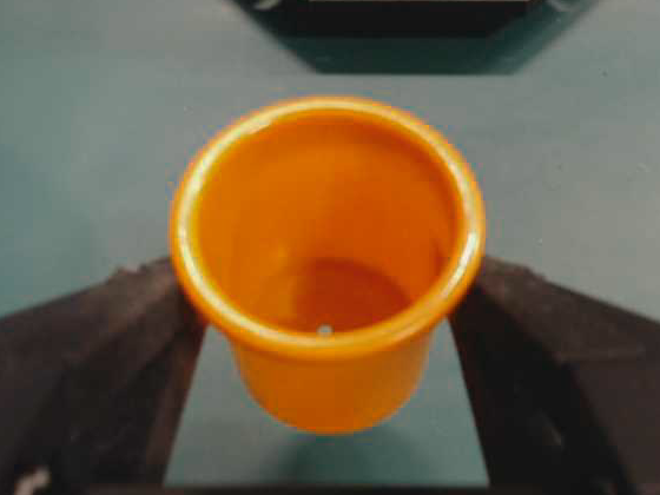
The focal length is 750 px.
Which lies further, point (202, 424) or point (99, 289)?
point (202, 424)

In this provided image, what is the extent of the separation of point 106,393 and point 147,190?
0.442ft

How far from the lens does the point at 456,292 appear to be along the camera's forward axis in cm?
11.2

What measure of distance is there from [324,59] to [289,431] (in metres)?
0.141

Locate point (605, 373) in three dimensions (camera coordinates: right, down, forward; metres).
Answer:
(0.034, 0.016, 0.095)

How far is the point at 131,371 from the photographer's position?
0.373 ft

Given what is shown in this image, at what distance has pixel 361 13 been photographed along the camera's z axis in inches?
10.37

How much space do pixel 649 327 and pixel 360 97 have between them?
17.0cm

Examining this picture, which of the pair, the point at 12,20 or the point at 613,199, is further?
the point at 12,20

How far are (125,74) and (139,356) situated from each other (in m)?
0.181

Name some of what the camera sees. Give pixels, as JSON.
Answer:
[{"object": "cup", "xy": [324, 250]}]

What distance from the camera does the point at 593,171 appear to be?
23.8 centimetres

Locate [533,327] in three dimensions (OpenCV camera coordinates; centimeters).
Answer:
(3.0, 1.2, 11.2)

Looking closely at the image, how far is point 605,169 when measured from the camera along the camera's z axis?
0.239m

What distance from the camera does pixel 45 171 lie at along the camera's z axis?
0.805 feet

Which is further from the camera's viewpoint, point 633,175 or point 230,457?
point 633,175

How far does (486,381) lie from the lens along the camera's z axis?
125 millimetres

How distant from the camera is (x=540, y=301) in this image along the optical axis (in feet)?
0.393
